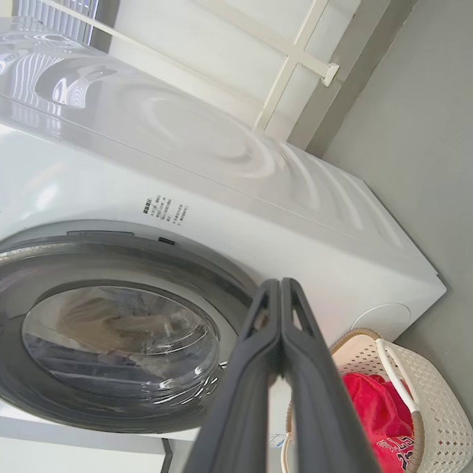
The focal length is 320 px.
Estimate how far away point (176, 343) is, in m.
0.58
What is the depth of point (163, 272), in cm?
40.4
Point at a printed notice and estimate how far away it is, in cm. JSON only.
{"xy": [163, 209], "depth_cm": 40.1}
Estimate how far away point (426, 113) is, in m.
0.78
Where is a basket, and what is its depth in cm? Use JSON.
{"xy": [364, 355], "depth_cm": 57.3}
